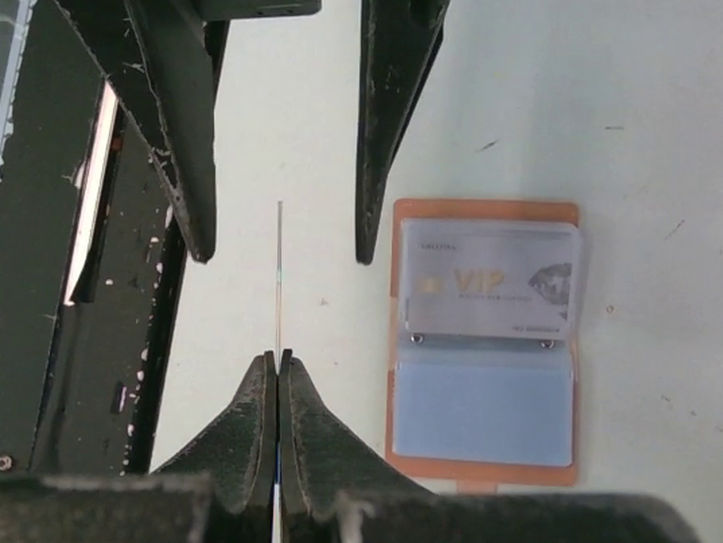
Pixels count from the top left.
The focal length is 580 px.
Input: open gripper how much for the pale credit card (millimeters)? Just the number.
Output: 64
